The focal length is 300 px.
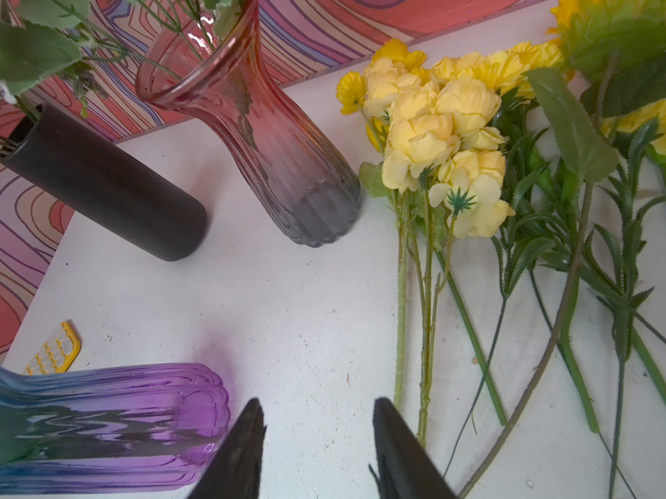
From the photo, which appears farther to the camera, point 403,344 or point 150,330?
point 150,330

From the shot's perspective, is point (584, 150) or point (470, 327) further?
point (470, 327)

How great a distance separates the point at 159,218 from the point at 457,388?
38.7 cm

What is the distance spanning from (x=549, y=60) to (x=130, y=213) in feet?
1.510

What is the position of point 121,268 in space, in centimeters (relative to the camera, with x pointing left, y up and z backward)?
(36.5, -3.0, -49.2)

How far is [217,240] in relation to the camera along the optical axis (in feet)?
1.402

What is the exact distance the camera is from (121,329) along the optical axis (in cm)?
43.4

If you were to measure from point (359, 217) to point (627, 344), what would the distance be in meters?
0.233

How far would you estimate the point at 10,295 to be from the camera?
0.585m

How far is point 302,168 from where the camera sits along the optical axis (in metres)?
0.268

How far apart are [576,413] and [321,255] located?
245 millimetres

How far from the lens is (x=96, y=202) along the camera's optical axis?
1.097 ft

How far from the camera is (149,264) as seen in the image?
467 millimetres

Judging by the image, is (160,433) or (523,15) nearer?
(160,433)

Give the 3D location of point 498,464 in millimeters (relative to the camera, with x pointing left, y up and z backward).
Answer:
(-118, -143, -222)

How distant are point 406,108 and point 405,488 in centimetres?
26.9

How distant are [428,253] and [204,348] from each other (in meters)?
0.284

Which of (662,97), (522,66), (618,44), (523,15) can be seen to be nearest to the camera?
(662,97)

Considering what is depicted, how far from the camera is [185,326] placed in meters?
0.387

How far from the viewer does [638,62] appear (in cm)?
22.0

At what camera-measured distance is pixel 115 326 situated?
44.1 centimetres

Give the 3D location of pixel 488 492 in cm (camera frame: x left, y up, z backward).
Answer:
(-10.9, -15.9, -21.8)

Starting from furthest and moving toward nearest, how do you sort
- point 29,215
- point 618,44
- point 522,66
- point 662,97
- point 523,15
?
point 29,215
point 523,15
point 522,66
point 618,44
point 662,97
